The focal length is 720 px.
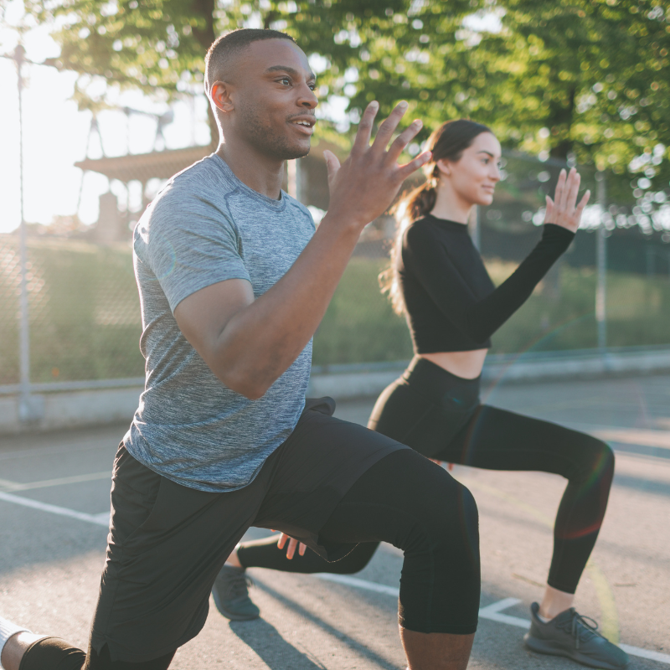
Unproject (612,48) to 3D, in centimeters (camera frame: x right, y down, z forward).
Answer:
(517, -534, 1338)

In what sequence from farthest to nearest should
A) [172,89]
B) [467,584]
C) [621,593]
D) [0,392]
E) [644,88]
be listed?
1. [644,88]
2. [172,89]
3. [0,392]
4. [621,593]
5. [467,584]

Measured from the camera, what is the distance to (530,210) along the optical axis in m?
12.9

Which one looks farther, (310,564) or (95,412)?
(95,412)

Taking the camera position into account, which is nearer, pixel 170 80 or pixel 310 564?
pixel 310 564

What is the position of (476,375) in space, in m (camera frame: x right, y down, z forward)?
(0.60, 0.17, 3.03)

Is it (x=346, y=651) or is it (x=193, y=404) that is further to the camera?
(x=346, y=651)

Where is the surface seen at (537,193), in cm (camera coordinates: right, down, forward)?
(360, -253, 1280)

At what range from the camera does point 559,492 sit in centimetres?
543

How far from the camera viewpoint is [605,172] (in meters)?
14.1

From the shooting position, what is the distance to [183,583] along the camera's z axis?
6.08ft

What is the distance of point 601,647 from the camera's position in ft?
8.74

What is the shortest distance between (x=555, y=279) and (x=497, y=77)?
411cm

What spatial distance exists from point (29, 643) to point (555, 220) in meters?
2.21

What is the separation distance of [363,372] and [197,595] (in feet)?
29.6

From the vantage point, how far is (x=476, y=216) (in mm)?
11680

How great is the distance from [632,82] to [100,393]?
493 inches

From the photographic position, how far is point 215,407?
6.14 ft

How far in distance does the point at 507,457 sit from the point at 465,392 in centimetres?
31

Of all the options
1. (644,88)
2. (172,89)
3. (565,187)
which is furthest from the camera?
(644,88)

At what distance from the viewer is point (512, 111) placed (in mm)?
16578

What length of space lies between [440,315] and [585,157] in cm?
1693

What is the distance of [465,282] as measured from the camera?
286 cm
